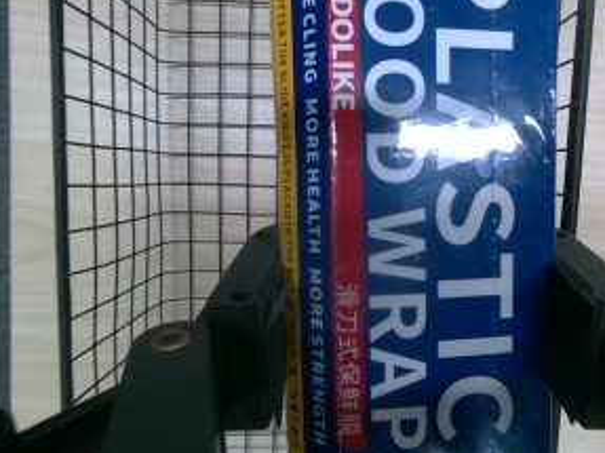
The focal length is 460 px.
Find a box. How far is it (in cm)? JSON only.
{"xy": [414, 55], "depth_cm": 7.5}
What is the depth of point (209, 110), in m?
0.199
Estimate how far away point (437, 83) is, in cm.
7.6
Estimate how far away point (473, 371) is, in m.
0.080
